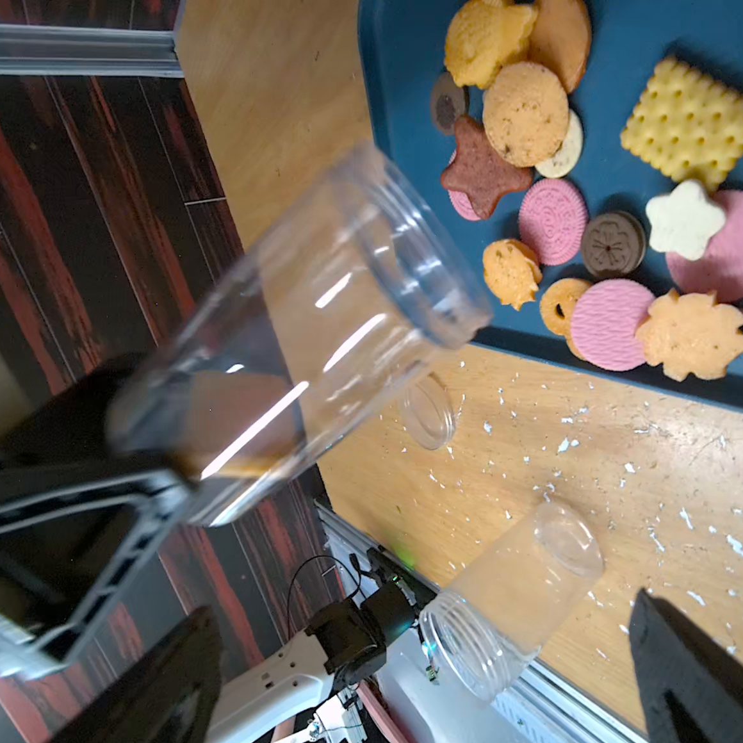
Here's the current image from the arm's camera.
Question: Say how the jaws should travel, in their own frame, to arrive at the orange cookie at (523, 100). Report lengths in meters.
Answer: 0.048 m right / 0.109 m up / 0.185 m forward.

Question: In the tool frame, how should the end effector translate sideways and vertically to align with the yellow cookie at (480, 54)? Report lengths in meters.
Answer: 0.028 m right / 0.129 m up.

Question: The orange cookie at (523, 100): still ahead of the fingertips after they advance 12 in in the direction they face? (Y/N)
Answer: N.

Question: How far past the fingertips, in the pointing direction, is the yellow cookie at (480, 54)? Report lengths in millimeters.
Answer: Approximately 205 mm.

